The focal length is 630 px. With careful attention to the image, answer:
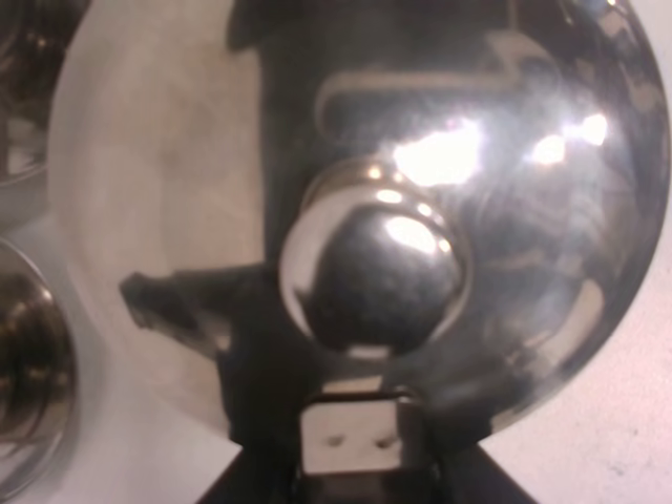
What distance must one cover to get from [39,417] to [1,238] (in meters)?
0.057

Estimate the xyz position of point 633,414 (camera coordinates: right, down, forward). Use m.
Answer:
(0.086, 0.047, 0.190)

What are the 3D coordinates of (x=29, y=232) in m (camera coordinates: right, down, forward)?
(-0.099, -0.007, 0.204)

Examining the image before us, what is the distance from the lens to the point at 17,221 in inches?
8.00

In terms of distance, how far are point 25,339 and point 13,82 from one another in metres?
0.076

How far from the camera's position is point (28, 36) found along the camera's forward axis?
17.6 cm

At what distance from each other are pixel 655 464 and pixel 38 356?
0.189 meters

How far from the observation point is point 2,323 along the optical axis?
19.1 centimetres

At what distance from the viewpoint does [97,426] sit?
0.205m

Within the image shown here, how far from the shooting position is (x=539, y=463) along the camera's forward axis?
194 millimetres

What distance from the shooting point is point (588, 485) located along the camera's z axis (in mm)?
193

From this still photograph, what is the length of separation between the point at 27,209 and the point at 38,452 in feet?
0.252

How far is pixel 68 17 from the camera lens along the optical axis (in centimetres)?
17.8

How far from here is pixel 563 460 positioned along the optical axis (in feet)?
0.635

